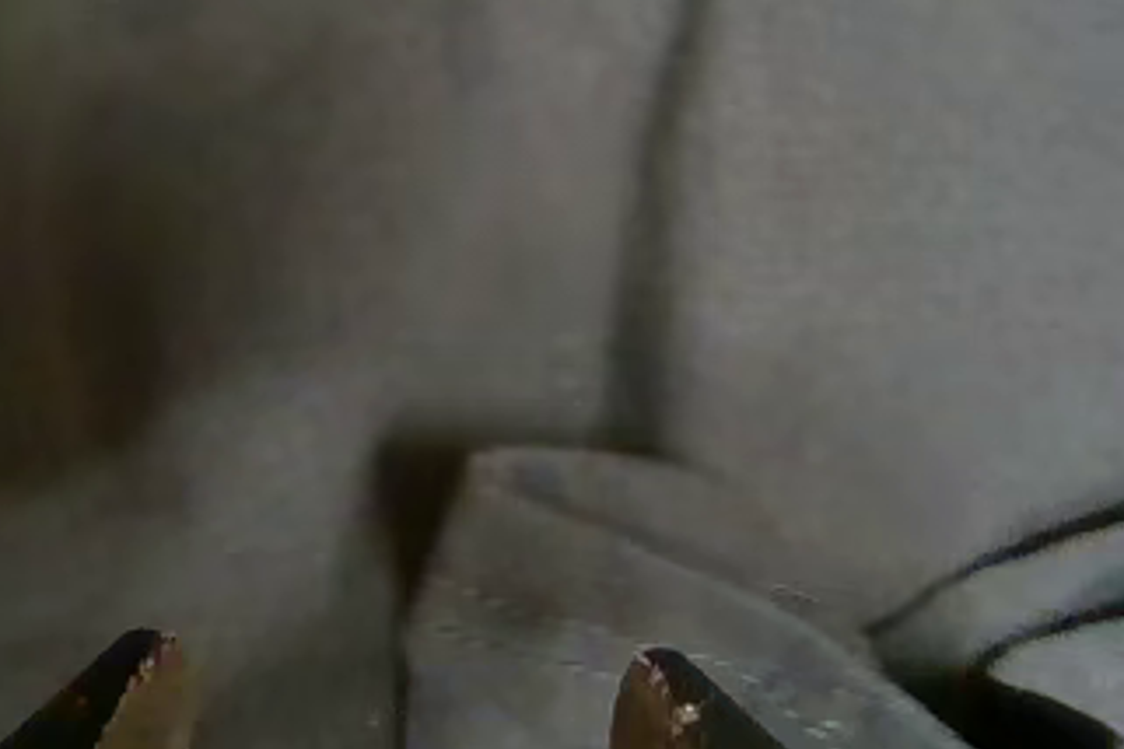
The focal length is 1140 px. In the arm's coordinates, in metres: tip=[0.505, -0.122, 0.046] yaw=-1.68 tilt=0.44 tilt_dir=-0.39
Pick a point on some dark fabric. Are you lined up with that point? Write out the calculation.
Dark fabric: pixel (775, 71)
Spot straight below the gripper: (351, 539)
Offset right in the image ~ 0.055 m
Offset up in the image ~ 0.061 m
Image right, in the arm's axes = (cos(yaw), sin(yaw)) = (cos(-1.68), sin(-1.68)) = (-0.109, -0.994)
Image up, in the arm's axes = (-sin(yaw), cos(yaw)) = (0.994, -0.109)
Move = offset right * image right + offset up * image up = 0.055 * (-0.109, -0.994) + 0.061 * (0.994, -0.109) = (0.055, -0.061) m
Goal = tip + move = (0.505, -0.122) + (0.055, -0.061) = (0.560, -0.183) m
Length of the move = sqrt(0.055**2 + (-0.061)**2) = 0.082 m
Lined up (within 0.02 m)? 0.082 >= 0.02, so no
